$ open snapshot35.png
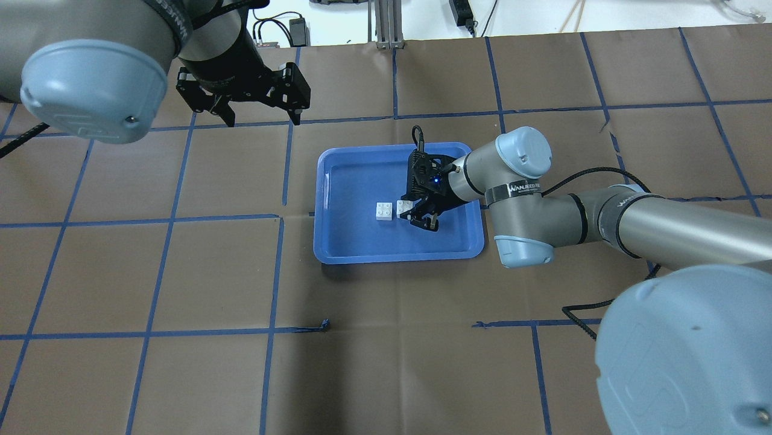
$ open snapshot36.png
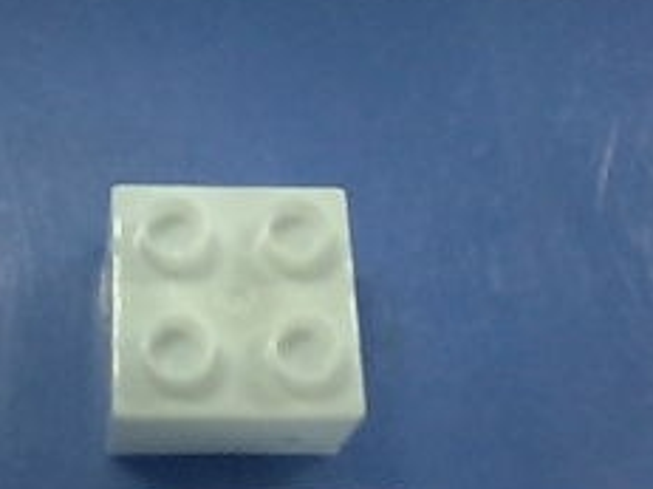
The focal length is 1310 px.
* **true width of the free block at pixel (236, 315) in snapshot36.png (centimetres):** 3
